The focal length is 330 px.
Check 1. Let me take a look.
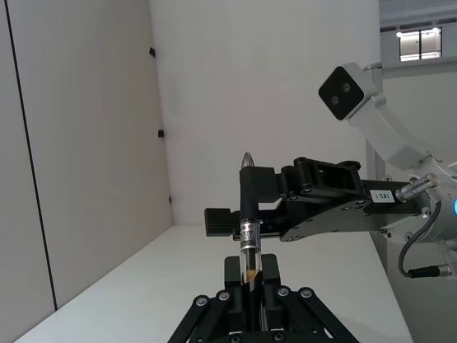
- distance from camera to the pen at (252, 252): 180 mm
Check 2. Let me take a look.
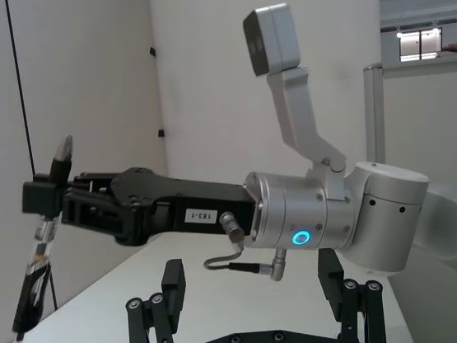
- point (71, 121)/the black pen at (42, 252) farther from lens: point (71, 121)
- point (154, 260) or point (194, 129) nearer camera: point (154, 260)
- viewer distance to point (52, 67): 515 mm
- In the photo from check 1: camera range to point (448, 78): 671 mm
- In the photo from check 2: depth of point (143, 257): 714 mm
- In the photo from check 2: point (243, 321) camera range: 462 mm
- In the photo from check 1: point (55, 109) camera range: 521 mm
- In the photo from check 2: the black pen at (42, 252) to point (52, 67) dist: 400 mm
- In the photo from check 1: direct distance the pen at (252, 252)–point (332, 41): 679 mm
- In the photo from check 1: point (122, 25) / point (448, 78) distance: 716 mm
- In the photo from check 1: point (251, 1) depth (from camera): 749 mm
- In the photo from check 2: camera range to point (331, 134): 764 mm
